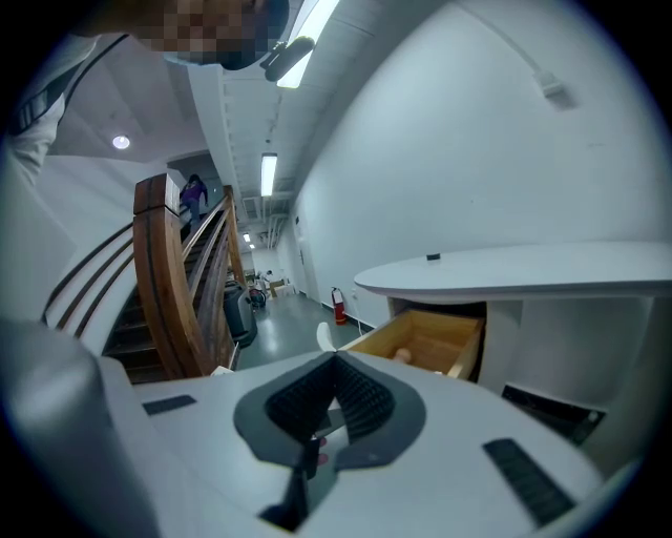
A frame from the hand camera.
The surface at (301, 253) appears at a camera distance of 3.31 m.
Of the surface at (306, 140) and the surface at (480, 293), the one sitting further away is the surface at (306, 140).
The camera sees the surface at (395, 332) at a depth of 0.39 m.
